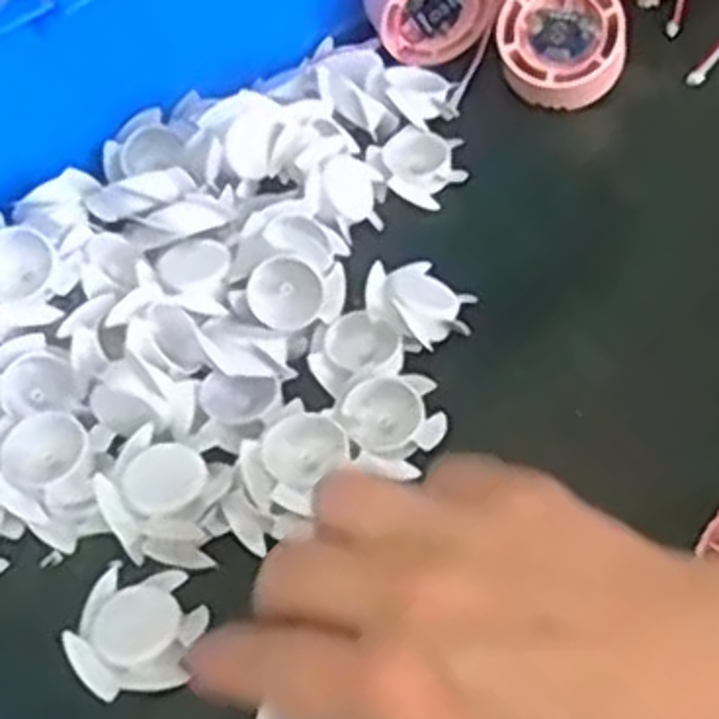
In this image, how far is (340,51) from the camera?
1.734 feet

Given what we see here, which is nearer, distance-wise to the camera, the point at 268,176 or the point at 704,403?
the point at 704,403

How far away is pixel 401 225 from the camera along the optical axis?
47.1 centimetres

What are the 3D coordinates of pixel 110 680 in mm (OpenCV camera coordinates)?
(-73, 95, 356)

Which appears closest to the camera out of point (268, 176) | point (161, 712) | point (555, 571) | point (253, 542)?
point (555, 571)

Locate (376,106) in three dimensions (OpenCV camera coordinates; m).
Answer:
(0.007, -0.104, 0.487)

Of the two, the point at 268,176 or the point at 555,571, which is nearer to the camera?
the point at 555,571

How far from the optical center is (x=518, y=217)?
1.554 ft

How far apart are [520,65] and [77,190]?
0.626ft

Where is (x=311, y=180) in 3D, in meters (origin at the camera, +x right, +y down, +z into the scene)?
(-0.018, -0.069, 0.455)

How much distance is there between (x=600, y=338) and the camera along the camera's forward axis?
16.90 inches

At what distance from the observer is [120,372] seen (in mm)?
397

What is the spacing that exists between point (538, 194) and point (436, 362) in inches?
4.02

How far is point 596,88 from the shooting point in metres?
0.502

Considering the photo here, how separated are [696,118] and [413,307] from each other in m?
0.177

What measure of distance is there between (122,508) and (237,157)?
15.7cm

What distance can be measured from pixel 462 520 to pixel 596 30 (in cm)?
29.5

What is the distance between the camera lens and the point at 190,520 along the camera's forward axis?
377mm

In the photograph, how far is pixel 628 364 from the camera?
42.1 cm

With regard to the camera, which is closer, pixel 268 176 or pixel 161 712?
pixel 161 712

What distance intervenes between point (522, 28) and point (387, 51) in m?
0.062

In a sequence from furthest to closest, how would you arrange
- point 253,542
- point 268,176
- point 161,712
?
point 268,176, point 253,542, point 161,712

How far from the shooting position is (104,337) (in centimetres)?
41.3
